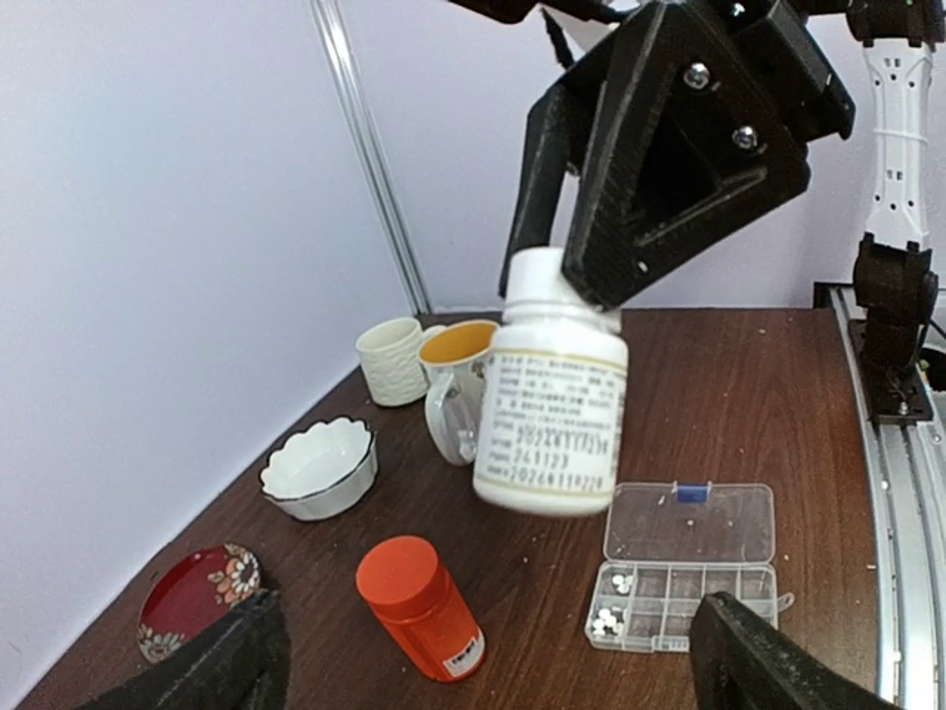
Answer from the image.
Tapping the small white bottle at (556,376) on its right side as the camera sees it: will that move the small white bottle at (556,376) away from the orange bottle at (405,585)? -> no
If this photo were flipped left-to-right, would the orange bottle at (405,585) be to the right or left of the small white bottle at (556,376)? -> right
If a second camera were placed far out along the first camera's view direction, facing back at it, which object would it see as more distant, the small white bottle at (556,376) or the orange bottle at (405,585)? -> the small white bottle
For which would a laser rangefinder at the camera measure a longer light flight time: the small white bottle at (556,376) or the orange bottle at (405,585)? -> the orange bottle
